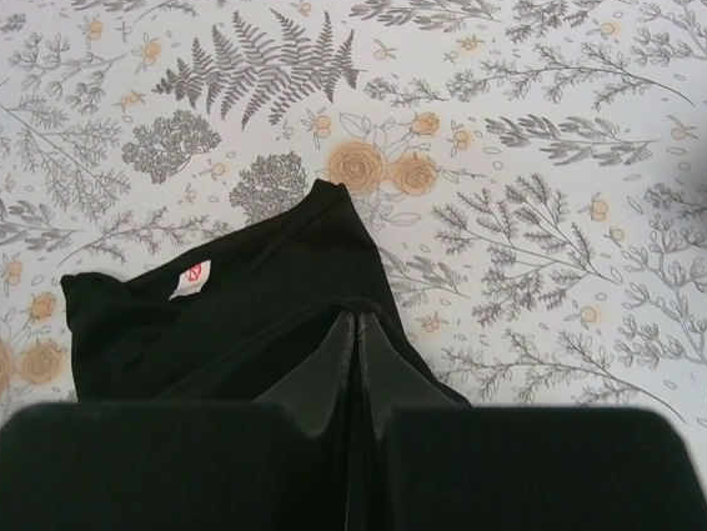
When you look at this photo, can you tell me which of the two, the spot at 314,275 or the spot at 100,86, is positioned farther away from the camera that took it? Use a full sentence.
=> Between the spot at 100,86 and the spot at 314,275, the one that lies farther from the camera is the spot at 100,86.
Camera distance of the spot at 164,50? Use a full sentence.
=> From the viewpoint of this photo, the spot at 164,50 is 379 mm away.
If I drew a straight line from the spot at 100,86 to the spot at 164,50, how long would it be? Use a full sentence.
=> The real-world distance between the spot at 100,86 and the spot at 164,50 is approximately 57 mm.
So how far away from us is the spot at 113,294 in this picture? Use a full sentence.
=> From where the picture was taken, the spot at 113,294 is about 327 mm away.
